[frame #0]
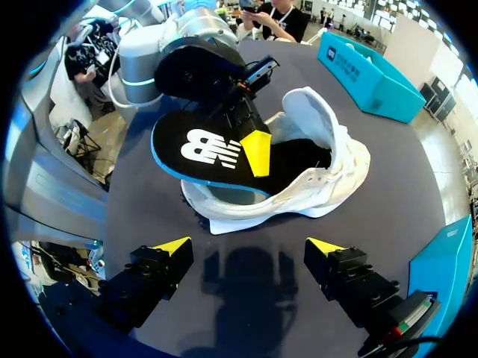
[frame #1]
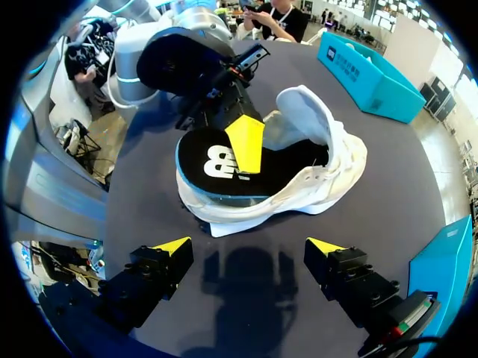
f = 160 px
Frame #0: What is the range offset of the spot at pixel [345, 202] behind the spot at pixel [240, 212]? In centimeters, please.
8.4cm

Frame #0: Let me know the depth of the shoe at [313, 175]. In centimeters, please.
12.8cm

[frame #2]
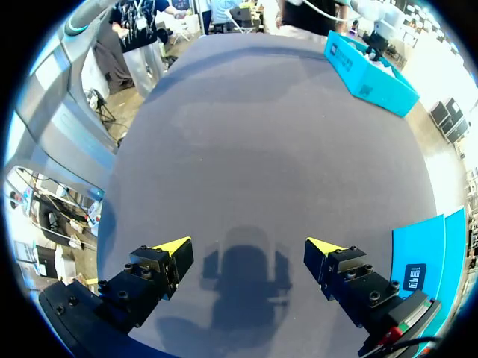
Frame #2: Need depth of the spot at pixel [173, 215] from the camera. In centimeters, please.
23.7cm

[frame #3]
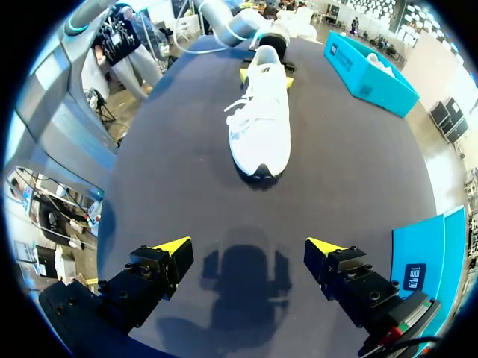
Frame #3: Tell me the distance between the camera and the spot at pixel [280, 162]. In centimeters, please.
21.5cm

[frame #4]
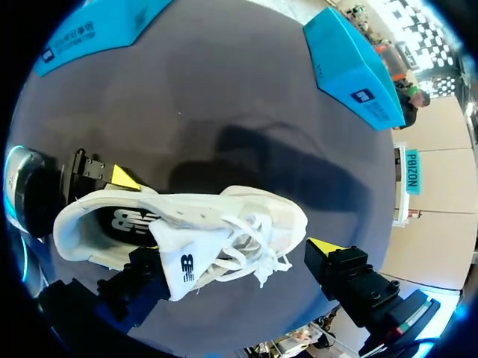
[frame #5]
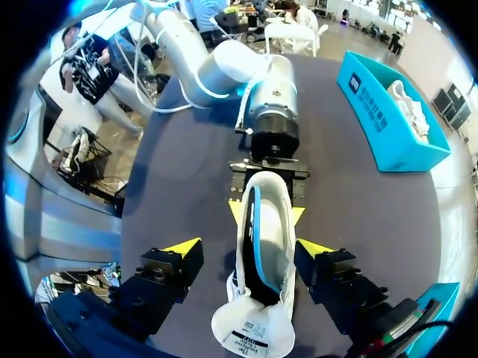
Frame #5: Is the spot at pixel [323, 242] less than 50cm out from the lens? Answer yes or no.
Yes

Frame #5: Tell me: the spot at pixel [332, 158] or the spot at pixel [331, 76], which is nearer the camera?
The spot at pixel [332, 158]

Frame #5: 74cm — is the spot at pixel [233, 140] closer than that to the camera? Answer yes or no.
Yes

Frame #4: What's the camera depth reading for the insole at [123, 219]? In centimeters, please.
12.6cm

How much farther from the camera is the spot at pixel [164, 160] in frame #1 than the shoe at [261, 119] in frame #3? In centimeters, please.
5.6cm

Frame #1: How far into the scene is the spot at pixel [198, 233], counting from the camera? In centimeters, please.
21.6cm

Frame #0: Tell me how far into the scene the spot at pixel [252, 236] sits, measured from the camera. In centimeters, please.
21.5cm

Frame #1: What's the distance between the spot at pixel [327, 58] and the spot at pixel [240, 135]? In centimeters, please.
58.2cm

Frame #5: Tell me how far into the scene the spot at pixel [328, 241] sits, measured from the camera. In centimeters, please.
25.1cm

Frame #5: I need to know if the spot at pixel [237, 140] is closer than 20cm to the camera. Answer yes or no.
No

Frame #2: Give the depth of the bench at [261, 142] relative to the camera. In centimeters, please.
28.7cm

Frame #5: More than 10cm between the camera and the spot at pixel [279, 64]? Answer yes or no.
Yes

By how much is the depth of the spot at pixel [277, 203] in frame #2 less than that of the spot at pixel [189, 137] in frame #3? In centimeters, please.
4.7cm

